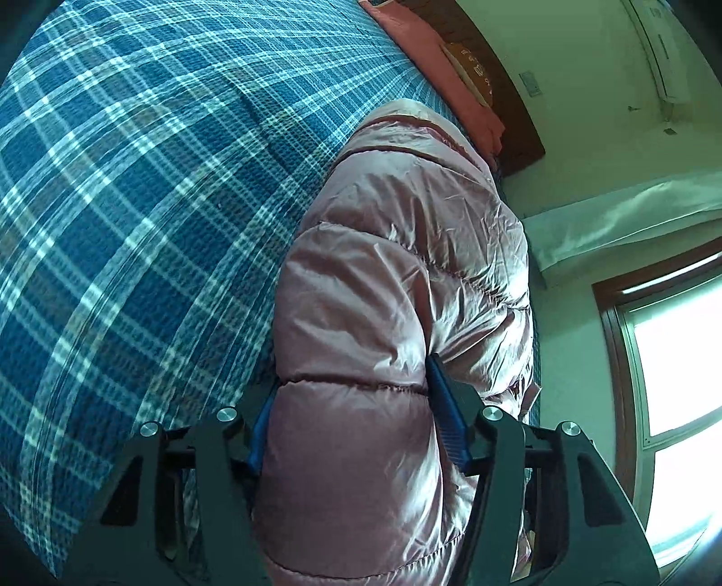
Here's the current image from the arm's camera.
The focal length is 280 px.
### How much extra distance from the camera does the spot at <264, 87> have compared with the shiny pink puffer jacket at <397, 280>, in m?
0.060 m farther.

### How much extra distance from the camera does the spot at <522, 139> have compared with the spot at <274, 521>, in m?
1.258 m farther.

### What's the depth to the blue plaid cover at <136, 180>, in m?
0.085 m, roughly.

### depth of the spot at <440, 403>
I need it in m.
The depth is 0.090 m.

### Depth to the spot at <473, 217>, please. I need it in m.
Approximately 0.118 m.

